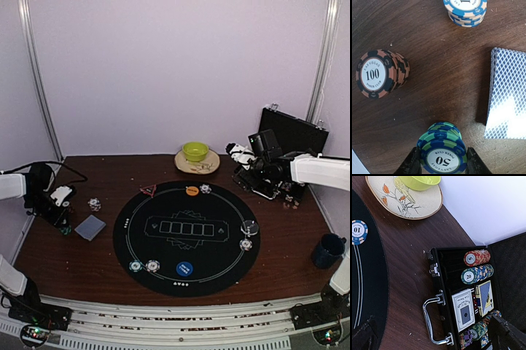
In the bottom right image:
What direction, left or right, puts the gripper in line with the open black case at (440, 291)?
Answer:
right
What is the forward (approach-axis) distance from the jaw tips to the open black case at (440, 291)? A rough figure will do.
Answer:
approximately 14 cm
